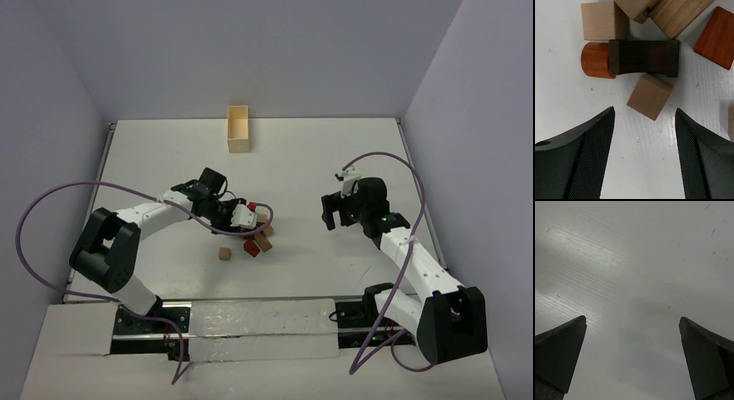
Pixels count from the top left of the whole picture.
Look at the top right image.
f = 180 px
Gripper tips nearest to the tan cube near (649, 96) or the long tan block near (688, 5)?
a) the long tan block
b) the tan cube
b
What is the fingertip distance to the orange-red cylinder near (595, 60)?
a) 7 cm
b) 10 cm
a
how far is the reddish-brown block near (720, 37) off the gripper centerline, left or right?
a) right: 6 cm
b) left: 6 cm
a
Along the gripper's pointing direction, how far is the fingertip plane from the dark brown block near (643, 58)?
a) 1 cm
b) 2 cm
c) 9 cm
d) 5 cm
d
